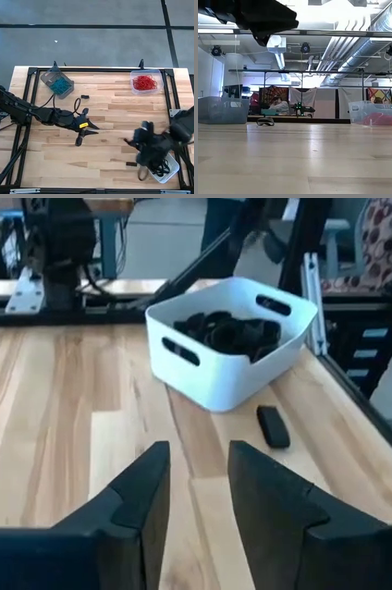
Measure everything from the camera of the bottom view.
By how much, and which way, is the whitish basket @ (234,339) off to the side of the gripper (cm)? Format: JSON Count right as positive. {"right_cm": 6.6}
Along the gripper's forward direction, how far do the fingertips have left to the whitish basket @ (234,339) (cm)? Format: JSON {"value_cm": 33.1}
